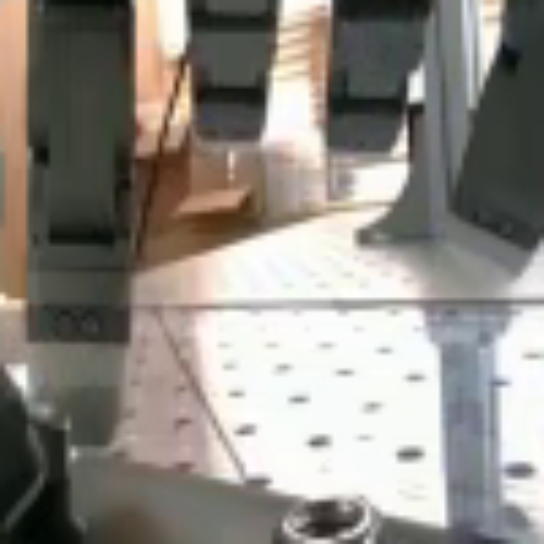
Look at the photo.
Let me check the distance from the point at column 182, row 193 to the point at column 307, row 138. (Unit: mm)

~632 millimetres

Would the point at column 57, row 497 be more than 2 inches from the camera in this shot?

yes

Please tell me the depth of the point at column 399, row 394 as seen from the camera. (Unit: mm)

~213 millimetres

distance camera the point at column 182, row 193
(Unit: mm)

~3390 millimetres

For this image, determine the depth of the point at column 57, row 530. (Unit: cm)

~13.5 centimetres

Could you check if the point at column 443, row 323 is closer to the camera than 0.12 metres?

no

